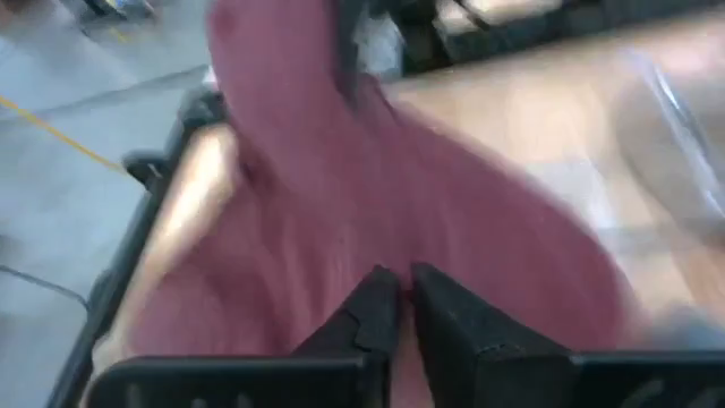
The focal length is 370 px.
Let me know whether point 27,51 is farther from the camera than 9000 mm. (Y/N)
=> N
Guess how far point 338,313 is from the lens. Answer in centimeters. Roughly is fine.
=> 7 cm.
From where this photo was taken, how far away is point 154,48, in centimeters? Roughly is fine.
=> I'd say 301 cm.
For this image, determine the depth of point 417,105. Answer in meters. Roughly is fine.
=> Somewhere near 0.44 m.
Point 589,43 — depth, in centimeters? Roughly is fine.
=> 41 cm, roughly.
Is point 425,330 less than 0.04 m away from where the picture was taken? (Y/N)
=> N
